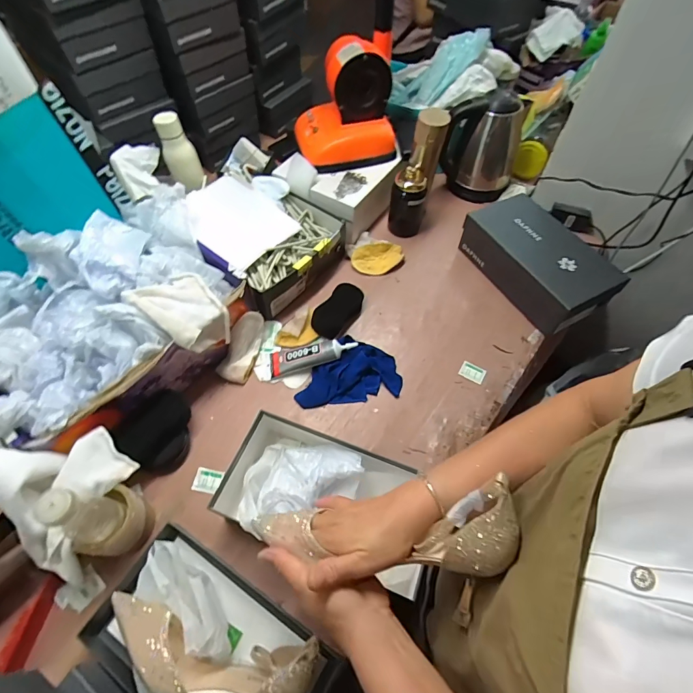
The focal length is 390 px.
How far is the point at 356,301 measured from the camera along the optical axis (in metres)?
0.814

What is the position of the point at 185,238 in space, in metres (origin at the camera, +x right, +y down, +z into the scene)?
(-0.292, -0.197, 0.710)

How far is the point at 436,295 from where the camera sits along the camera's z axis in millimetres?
833

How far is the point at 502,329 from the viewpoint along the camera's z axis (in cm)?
79.2

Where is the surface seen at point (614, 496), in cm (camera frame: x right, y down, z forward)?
(16.3, 9.1, 23.7)

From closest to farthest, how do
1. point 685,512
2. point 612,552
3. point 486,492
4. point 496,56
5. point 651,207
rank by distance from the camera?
point 685,512, point 612,552, point 486,492, point 651,207, point 496,56

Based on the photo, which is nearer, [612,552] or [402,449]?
[612,552]

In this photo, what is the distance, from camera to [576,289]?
715 mm

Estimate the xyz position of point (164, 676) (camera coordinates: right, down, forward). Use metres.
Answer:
(-0.206, 0.373, 0.441)

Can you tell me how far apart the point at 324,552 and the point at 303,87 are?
45.40 inches

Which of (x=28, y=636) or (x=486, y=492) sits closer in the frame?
(x=486, y=492)

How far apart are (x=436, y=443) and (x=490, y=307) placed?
13.02 inches

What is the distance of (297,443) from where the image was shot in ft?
2.172

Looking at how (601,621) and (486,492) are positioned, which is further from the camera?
(486,492)

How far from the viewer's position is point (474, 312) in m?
0.817

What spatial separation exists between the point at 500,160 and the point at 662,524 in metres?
1.058

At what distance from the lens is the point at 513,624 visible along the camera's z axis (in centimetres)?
26.9

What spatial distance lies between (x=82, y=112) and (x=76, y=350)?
55.6 cm

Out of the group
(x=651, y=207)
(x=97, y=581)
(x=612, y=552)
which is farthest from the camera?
(x=651, y=207)

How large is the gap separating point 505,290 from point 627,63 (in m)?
0.438

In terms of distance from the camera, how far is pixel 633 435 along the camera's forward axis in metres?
0.249

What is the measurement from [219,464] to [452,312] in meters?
0.537

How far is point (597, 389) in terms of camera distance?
0.357 m
